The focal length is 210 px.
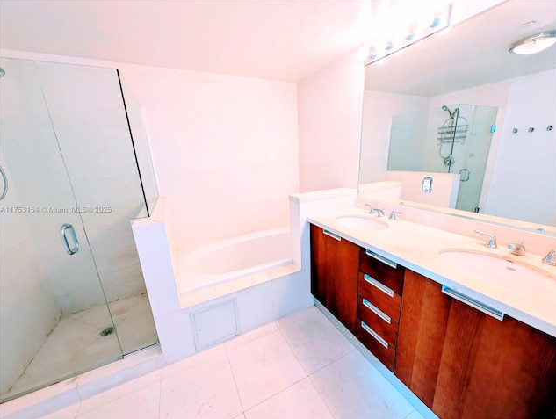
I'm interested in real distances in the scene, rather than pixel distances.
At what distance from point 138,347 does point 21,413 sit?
0.52 metres

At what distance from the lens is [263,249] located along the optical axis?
7.75 ft

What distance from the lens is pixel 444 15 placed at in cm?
116

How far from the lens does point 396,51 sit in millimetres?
1430

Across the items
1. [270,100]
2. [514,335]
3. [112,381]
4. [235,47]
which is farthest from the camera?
[270,100]

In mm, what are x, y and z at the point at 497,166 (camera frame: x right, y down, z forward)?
(1120, -219, 1054)

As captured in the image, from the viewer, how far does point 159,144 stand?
189cm

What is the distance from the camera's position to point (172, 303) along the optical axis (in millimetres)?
1339

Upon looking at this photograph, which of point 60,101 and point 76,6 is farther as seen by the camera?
point 60,101

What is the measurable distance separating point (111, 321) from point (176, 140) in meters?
1.59

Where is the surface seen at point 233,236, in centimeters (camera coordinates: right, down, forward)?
(-50, 31, 236)

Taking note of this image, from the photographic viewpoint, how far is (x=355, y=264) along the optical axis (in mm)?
1274

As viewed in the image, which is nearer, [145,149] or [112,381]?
[112,381]

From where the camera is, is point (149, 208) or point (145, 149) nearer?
point (149, 208)

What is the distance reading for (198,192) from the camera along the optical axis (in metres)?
2.13

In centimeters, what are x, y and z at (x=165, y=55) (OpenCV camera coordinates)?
(-86, -118, 161)

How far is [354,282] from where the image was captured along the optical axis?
130 cm

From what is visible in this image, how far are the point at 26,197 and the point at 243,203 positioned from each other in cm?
165

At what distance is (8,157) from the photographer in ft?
4.84

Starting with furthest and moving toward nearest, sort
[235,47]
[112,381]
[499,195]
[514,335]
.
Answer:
[235,47] > [112,381] > [499,195] > [514,335]

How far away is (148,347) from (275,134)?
2198 mm

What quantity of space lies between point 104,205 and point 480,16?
2768mm

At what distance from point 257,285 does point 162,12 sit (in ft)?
5.81
